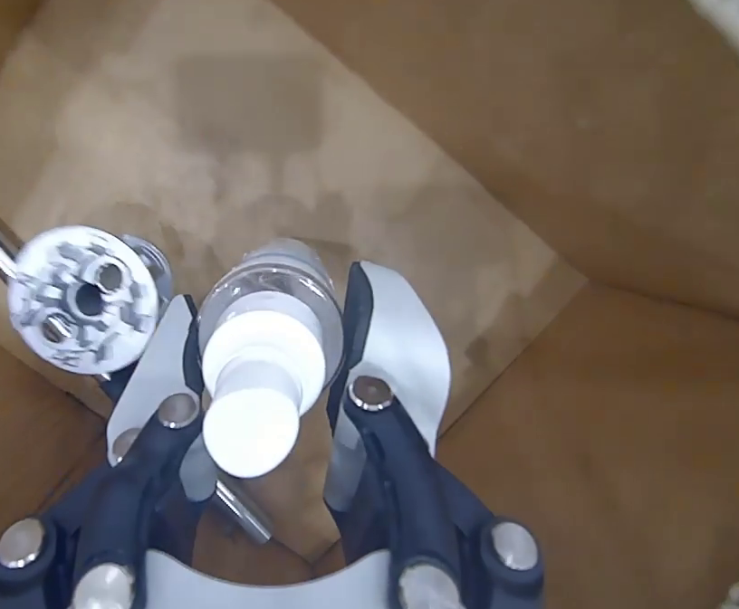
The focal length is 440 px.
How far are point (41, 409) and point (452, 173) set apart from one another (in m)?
0.233

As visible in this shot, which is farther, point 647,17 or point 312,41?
point 312,41

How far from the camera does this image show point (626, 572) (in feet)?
0.439

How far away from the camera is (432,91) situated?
0.162 m

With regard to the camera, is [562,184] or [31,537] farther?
[562,184]

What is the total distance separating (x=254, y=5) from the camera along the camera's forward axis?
0.184 meters

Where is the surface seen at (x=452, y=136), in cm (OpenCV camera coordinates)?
(3.4, -6.7, 18.7)

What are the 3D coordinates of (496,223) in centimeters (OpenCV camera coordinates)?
(6.1, -3.6, 22.4)

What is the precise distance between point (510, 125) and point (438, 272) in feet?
0.303

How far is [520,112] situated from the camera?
13.5 cm

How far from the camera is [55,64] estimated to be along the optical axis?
0.175m

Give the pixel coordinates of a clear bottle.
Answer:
[266, 346]

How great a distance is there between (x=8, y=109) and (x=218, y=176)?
10.7cm

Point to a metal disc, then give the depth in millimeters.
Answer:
(88, 310), 158 millimeters

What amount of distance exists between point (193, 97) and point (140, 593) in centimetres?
19.6

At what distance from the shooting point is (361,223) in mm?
216

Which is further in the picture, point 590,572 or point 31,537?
point 590,572

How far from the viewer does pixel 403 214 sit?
217 mm

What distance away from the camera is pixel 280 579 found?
0.233m
